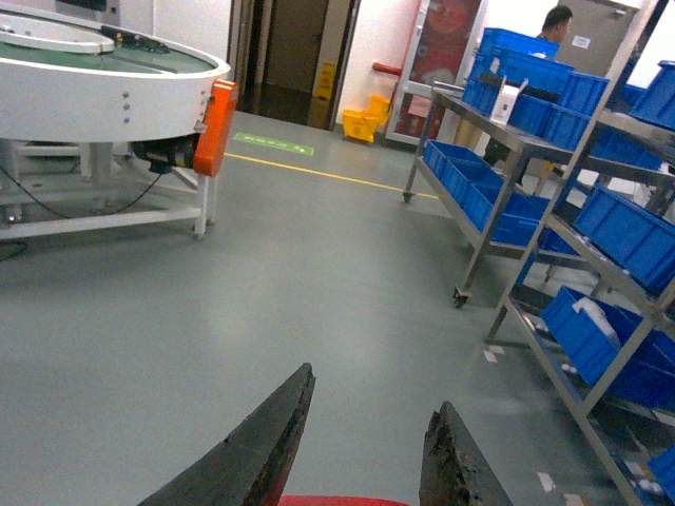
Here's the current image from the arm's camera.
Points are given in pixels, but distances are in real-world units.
**How far is the spot at pixel (143, 54) to the spot at pixel (595, 133)?**
approximately 2.16 m

**Need depth of the spot at pixel (538, 92) from the camera.**
approximately 2.34 m

**What's the distance from my viewpoint to the spot at pixel (595, 133)?**
approximately 1.54 m

**Q: distance between the spot at pixel (559, 299) and the spot at pixel (548, 91)?**
approximately 1.31 m

**Quick one: depth of the spot at pixel (548, 91)?**
approximately 2.35 m

